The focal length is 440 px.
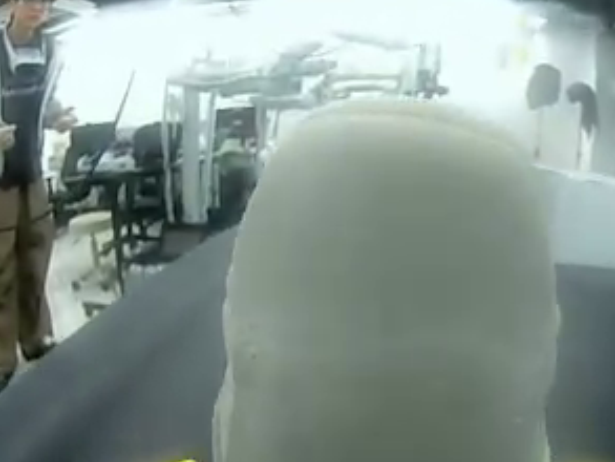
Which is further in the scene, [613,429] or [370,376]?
[613,429]

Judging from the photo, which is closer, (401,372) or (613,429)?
(401,372)

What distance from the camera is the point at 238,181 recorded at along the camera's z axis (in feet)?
12.782

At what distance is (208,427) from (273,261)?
0.142 m

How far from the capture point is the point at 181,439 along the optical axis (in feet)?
0.541

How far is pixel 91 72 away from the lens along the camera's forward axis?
4.496m

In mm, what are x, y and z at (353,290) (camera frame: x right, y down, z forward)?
(6, 8, 58)

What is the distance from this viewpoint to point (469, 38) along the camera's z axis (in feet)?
13.257

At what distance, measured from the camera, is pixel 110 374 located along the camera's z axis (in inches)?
8.52

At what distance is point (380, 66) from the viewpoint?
2.495 meters

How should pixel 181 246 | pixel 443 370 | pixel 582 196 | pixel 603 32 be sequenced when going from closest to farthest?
1. pixel 443 370
2. pixel 582 196
3. pixel 181 246
4. pixel 603 32

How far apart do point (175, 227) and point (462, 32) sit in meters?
3.531

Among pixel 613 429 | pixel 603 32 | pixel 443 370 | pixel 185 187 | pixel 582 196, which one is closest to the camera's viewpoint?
pixel 443 370

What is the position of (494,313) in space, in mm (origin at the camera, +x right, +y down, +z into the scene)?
(26, 11, 58)

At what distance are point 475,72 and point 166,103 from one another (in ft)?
10.701

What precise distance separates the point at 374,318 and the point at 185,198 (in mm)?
2303

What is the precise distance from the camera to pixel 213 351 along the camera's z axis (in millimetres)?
244

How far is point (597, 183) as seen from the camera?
16.17 inches

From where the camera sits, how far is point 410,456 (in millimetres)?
57

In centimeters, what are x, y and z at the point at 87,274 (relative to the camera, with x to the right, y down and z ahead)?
(-162.6, 25.0, 297.7)

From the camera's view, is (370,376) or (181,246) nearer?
(370,376)

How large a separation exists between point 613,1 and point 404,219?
5617 millimetres
